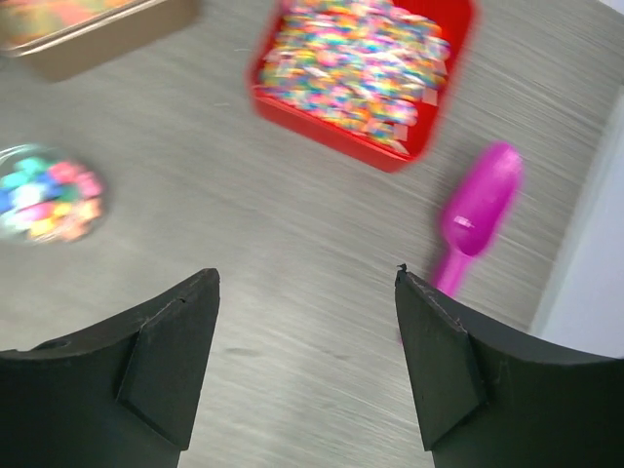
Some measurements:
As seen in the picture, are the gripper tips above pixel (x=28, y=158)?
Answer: Nope.
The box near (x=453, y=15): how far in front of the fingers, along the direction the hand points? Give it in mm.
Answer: 350 millimetres from the fingertips.
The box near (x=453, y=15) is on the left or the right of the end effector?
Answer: My answer: right.
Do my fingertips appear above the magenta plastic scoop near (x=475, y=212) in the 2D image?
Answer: Nope.
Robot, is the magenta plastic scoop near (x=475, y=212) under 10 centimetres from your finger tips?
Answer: Nope
